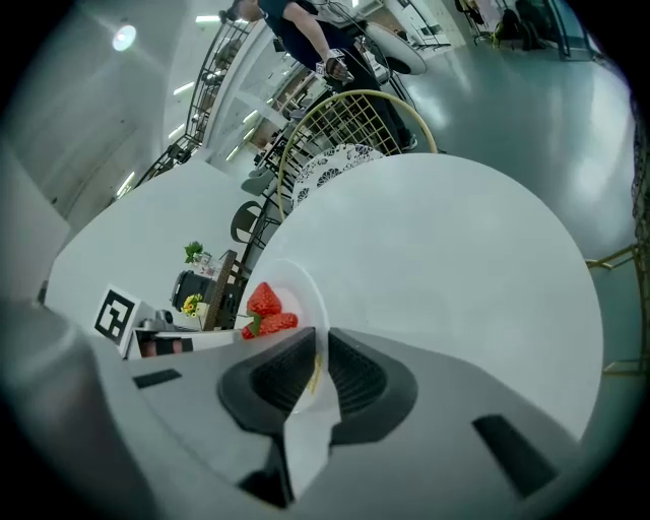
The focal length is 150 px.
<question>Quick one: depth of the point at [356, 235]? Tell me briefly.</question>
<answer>I'd say 0.17 meters.</answer>
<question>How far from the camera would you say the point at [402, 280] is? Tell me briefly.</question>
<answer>Approximately 0.11 meters.</answer>
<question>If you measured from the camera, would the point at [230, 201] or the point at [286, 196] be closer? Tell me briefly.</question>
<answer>The nearer one is the point at [286, 196].</answer>
